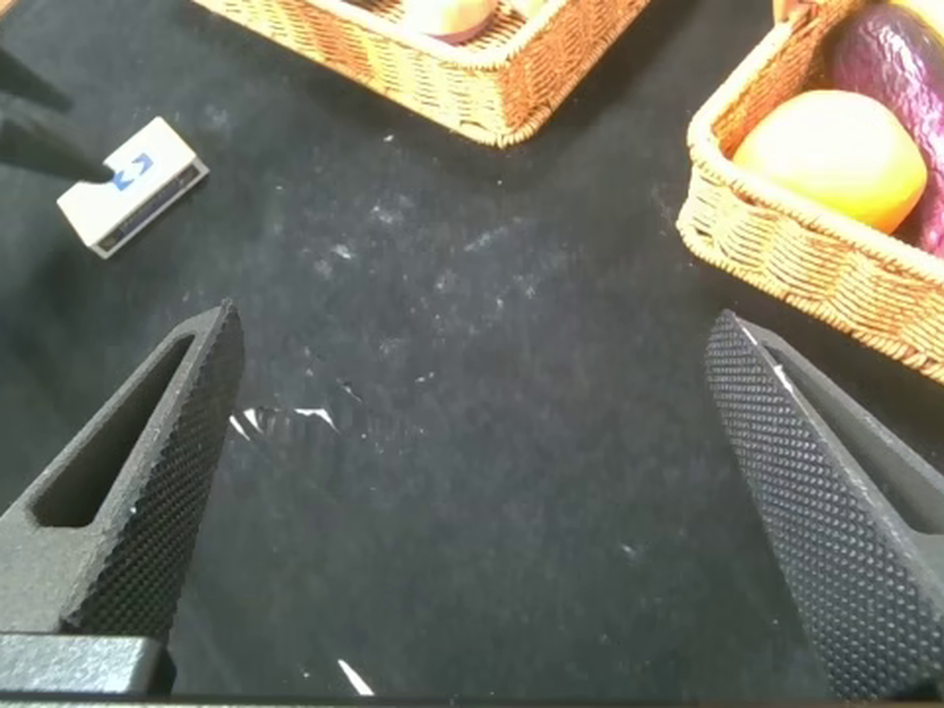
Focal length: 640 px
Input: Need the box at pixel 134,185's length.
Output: About 9.9 cm
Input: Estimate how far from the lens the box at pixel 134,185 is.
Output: About 44.7 cm
